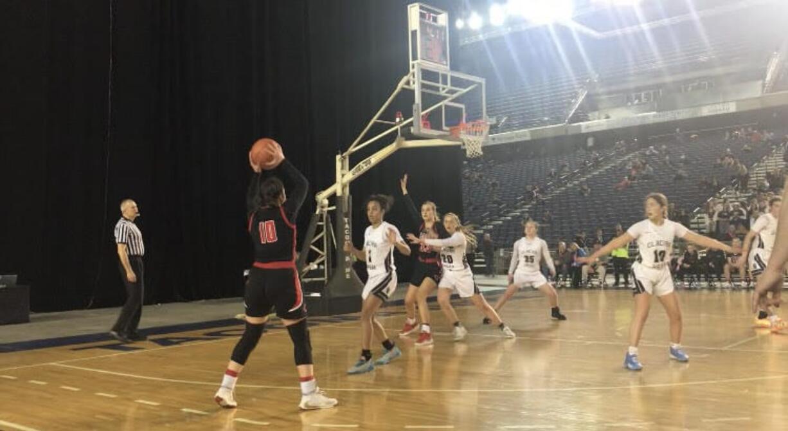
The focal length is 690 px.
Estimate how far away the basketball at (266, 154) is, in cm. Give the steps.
Edges: (248, 154), (283, 154)
Actual size ≈ 25.4 cm
Size in the image = 283 - 248 = 35 px
Distance from the camera = focal length · actual size / size in the image = 690 · 25.4 / 35 = 500.7 cm
